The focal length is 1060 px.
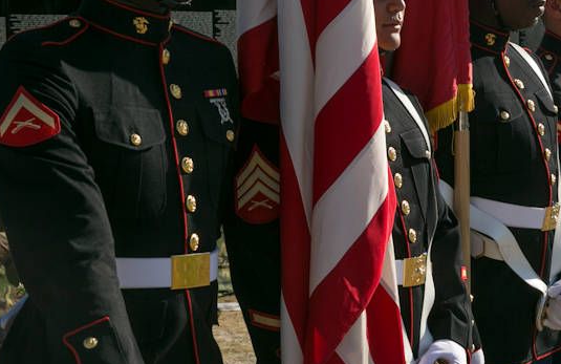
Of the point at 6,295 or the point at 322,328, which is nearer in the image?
the point at 322,328

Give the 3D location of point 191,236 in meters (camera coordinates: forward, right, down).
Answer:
(2.21, -0.18, 0.11)

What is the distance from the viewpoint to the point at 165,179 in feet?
7.15

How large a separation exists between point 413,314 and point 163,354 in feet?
2.70

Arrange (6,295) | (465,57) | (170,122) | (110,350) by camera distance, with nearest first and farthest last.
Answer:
(110,350)
(170,122)
(465,57)
(6,295)

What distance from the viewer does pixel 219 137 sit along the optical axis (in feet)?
7.59

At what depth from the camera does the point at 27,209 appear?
191 centimetres

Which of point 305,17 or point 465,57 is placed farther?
point 465,57

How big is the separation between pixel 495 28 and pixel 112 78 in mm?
1780

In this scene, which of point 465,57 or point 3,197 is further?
point 465,57

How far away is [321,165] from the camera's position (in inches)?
96.5

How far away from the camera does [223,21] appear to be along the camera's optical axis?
802 centimetres

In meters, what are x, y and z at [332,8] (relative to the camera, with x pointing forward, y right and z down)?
(2.46, 0.12, -0.40)

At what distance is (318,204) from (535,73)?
1571mm

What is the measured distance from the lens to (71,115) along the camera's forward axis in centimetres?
205

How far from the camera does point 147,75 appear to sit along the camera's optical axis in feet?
7.40

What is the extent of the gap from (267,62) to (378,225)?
0.47 meters

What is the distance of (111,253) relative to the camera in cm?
196

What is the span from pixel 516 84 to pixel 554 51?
2.53 feet

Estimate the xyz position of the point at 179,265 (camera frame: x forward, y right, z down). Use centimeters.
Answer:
(219, -21, 17)

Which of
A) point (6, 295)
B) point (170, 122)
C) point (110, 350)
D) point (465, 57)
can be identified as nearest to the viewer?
point (110, 350)

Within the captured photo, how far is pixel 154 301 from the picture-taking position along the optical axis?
2.16 meters

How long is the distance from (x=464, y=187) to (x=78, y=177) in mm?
1529
